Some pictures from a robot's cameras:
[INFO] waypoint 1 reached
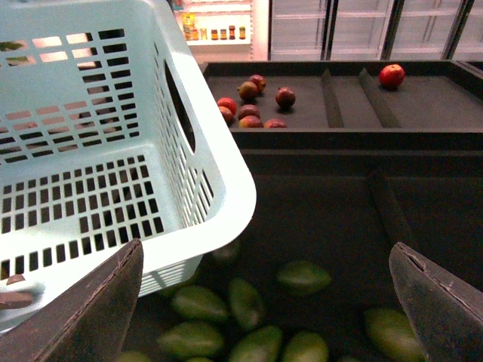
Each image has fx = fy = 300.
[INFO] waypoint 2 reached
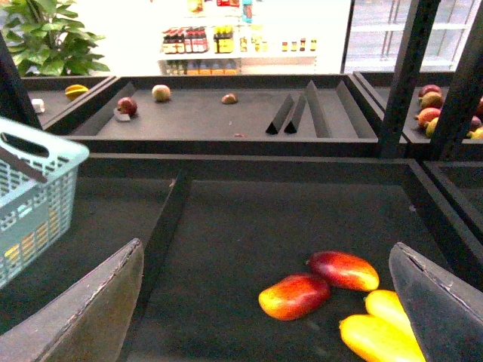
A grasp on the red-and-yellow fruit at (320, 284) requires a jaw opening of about seven centimetres.
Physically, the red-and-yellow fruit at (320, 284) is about eleven centimetres in length.
